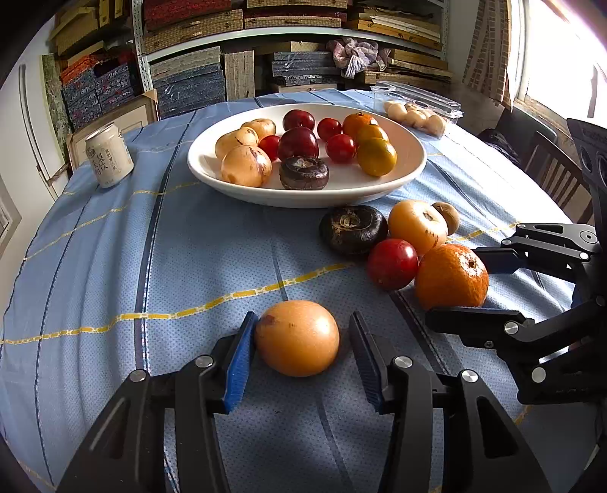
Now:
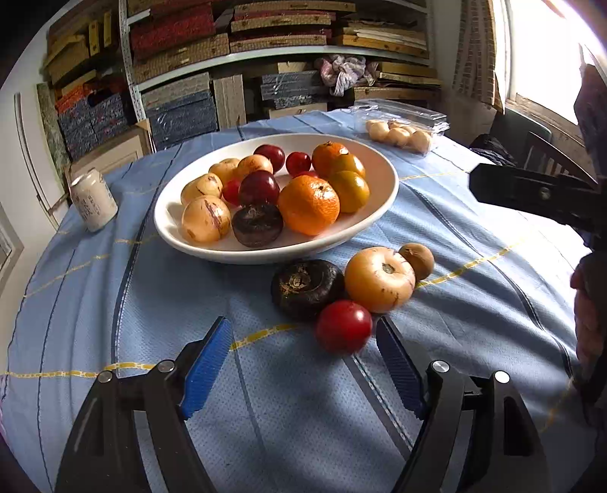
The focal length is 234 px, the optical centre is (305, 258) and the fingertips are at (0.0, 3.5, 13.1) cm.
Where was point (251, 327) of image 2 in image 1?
[299, 266]
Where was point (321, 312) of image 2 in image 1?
[372, 248]
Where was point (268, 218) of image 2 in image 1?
[314, 168]
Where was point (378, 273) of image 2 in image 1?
[420, 217]
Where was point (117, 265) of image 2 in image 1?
[139, 215]
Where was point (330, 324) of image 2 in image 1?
[383, 258]
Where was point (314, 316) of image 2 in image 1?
[365, 253]
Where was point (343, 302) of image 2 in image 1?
[393, 239]
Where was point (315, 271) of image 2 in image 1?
[364, 214]
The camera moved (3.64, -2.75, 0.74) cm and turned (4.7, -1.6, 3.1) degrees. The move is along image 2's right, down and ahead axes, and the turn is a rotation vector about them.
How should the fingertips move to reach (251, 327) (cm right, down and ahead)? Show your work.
Same point in image 1: (299, 266)
Lens distortion: small
Corrected for the turn = (299, 266) rotated by (-4.7, 1.6, -3.1) degrees = (306, 285)
Disparity in x = 306 − 251 = 55 px
Pixels from centre = 306 − 305 = 1 px
Depth = (focal length × move right − pixels from centre × move ahead) / disparity = (234 × 3.64 − 1 × 0.74) / 55 = (851.76 − 0.74) / 55 = 851.02 / 55 = 15.5 cm
Right of the camera ≈ -3.7 cm
Down from the camera ≈ 4.8 cm
Offset = (right, down, depth) − fingertips = (-3.7, 4.8, 15.5) − (0.0, 3.5, 13.1) = (-3.7, 1.3, 2.4) cm
Would closing now pinch that exact spot? no
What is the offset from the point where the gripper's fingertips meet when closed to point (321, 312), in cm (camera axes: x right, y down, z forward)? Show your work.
Same point in image 1: (372, 248)
Lens distortion: small
Corrected for the turn = (372, 248) rotated by (-4.7, 1.6, -3.1) degrees = (379, 263)
Disparity in x = 379 − 321 = 58 px
Pixels from centre = 379 − 305 = 74 px
Depth = (focal length × move right − pixels from centre × move ahead) / disparity = (234 × 3.64 − 74 × 0.74) / 58 = (851.76 − 54.76) / 58 = 797 / 58 = 13.7 cm
Right of the camera = (x − centre x) × depth / focal length = (321 − 305) × 13.7 / 234 = 0.9 cm
Down from the camera = (y − centre y) × depth / focal length = (312 − 258) × 13.7 / 234 = 3.2 cm
Offset = (right, down, depth) − fingertips = (0.9, 3.2, 13.7) − (0.0, 3.5, 13.1) = (0.9, -0.3, 0.6) cm
Would closing now pinch that exact spot? maybe
